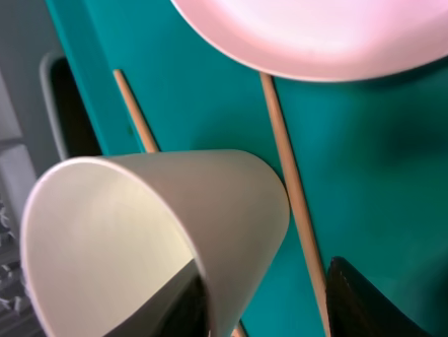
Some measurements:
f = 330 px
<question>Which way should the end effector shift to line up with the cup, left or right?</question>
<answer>Left</answer>
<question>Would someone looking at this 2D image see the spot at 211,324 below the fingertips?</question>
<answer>Yes</answer>
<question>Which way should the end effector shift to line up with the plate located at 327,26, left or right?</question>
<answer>Right</answer>
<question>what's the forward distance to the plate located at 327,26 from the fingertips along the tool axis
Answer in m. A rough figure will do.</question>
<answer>0.07 m</answer>
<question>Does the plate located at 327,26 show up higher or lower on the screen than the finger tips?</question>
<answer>Higher</answer>
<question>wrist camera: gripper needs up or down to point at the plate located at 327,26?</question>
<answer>Up</answer>
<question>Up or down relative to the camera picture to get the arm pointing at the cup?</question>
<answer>Up</answer>
